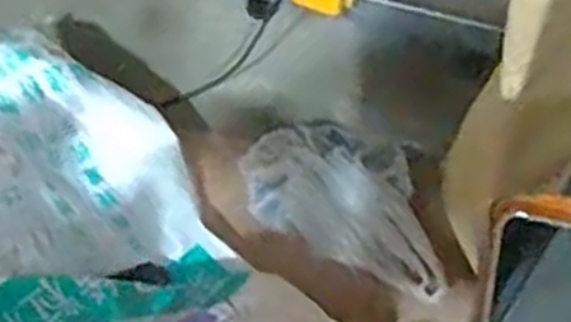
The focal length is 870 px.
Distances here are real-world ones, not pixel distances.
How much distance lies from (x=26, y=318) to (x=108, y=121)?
0.306 meters

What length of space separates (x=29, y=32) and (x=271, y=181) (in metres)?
0.369

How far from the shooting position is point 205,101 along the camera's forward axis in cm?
125.3

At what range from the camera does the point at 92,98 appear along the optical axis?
1.137 m

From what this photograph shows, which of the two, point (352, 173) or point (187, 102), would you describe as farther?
point (187, 102)

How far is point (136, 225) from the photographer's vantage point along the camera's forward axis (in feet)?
3.614

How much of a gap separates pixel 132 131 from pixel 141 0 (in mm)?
368

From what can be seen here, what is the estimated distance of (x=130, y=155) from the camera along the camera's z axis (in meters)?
1.136

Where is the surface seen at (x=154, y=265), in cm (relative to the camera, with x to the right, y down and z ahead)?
(-16.2, 12.9, 105.8)

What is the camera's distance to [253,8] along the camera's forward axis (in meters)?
1.377

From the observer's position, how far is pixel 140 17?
1415mm

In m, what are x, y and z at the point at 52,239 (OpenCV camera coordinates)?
(-0.277, 0.094, 1.021)

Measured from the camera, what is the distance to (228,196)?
118.7cm

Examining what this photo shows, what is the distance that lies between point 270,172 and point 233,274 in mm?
176

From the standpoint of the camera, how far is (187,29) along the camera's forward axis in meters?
1.389

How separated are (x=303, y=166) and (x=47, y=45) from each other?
36.8 centimetres

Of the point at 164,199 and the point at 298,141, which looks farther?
the point at 298,141

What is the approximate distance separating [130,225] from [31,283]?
0.184 metres

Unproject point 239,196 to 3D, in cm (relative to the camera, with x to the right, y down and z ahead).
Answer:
(-6.3, 4.9, 117.9)

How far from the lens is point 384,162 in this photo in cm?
115.5
